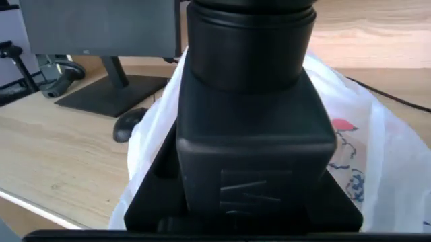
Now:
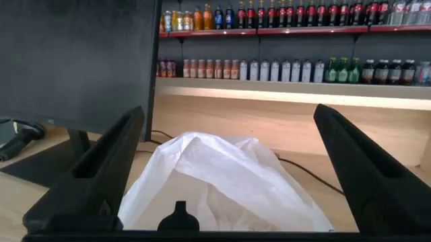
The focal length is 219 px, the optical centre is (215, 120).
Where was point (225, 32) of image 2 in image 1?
out of view
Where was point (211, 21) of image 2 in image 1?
out of view
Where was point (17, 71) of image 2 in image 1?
out of view
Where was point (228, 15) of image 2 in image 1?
out of view
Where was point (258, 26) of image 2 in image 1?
out of view
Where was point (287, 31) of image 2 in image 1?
out of view
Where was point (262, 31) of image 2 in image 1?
out of view
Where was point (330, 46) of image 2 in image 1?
out of view
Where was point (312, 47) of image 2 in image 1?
out of view
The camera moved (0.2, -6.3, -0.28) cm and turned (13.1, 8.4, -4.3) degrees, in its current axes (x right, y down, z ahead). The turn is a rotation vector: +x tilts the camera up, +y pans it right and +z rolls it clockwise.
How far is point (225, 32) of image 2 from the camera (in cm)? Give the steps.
Match in image 1: out of view, so can't triangulate
Estimated depth ≈ 170.9 cm
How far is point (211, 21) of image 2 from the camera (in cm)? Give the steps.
Match in image 1: out of view, so can't triangulate
Estimated depth ≈ 175.2 cm
